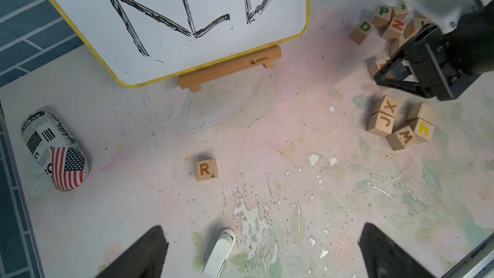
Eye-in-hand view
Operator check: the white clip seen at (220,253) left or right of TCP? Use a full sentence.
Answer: The lateral correction needed for the white clip seen at (220,253) is to the left.
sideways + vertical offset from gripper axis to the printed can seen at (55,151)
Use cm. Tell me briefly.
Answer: You'd move 35.8 cm to the left and 12.1 cm down.
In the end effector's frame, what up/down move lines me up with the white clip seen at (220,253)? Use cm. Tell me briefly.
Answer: Move 21.9 cm down.
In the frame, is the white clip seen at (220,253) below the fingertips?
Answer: Yes.
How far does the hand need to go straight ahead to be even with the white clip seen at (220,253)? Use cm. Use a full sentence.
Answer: The forward offset of the white clip seen at (220,253) from the gripper's fingertips along the gripper's axis is 11.5 cm.
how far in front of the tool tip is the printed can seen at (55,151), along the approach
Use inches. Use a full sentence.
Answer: Along the gripper's pointing direction, the printed can seen at (55,151) lies ahead of the fingertips by 8.6 in.
